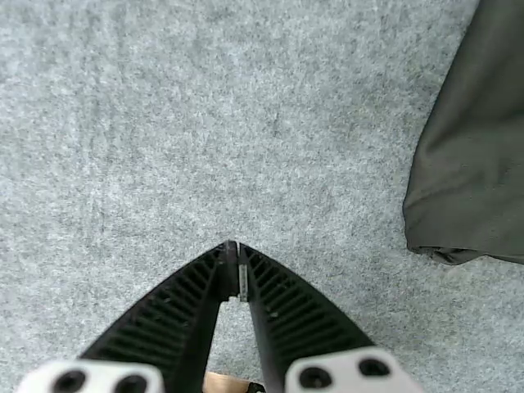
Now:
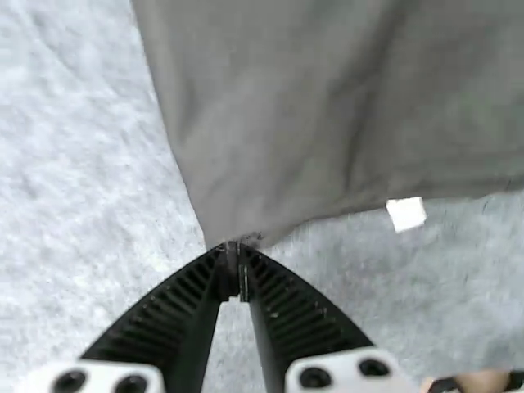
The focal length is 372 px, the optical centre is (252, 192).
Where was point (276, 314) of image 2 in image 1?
on the gripper
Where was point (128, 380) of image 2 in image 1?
on the gripper
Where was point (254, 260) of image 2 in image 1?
on the gripper
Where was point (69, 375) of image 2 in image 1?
on the gripper
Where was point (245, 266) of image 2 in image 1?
on the gripper
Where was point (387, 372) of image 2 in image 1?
on the gripper
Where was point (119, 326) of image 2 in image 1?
on the gripper
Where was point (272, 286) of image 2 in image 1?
on the gripper
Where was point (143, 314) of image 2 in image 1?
on the gripper
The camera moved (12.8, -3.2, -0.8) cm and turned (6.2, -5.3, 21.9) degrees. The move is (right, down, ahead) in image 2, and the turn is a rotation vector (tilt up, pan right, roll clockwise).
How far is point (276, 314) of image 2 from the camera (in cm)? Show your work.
In image 1: it moves with the camera, so can't triangulate
Depth by eye ≈ 9.4 cm
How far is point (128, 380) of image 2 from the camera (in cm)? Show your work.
In image 1: it moves with the camera, so can't triangulate
Depth by eye ≈ 7.2 cm
